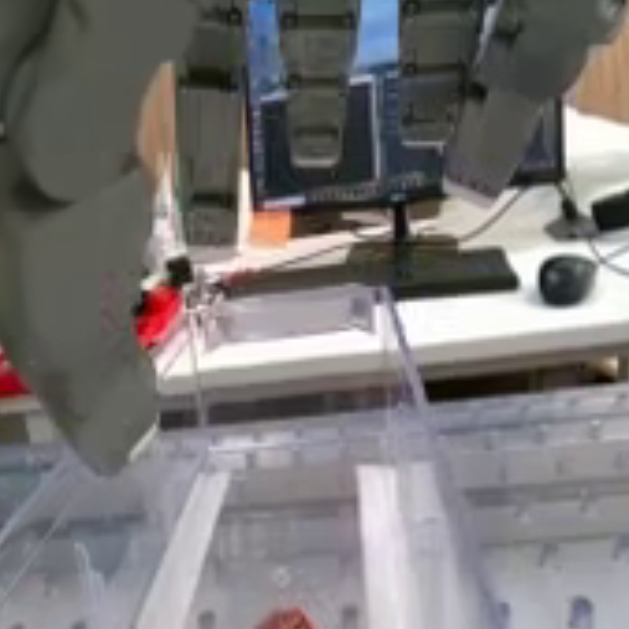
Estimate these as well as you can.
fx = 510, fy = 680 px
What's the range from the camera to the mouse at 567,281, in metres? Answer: 0.629 m
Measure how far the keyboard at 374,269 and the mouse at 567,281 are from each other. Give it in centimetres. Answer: 29.5 cm
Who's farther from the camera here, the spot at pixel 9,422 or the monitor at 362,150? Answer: the monitor at 362,150
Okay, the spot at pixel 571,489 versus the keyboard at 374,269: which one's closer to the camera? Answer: the spot at pixel 571,489
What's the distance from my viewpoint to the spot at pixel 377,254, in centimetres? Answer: 93.5 cm
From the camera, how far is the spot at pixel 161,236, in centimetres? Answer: 102.0 cm
